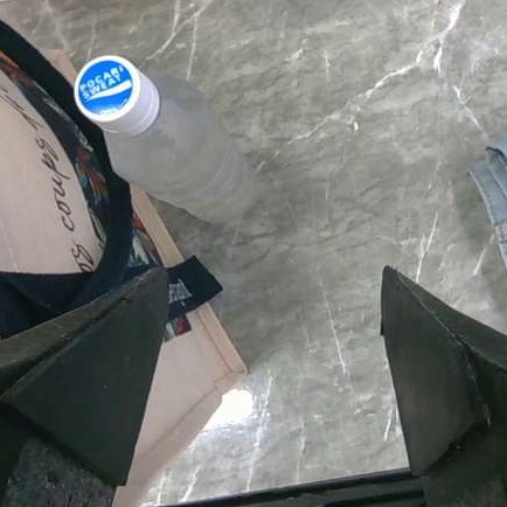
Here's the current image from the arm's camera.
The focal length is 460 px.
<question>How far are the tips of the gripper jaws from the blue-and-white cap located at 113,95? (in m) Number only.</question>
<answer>0.108</answer>
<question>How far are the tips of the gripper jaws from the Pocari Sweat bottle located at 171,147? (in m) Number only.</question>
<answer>0.112</answer>
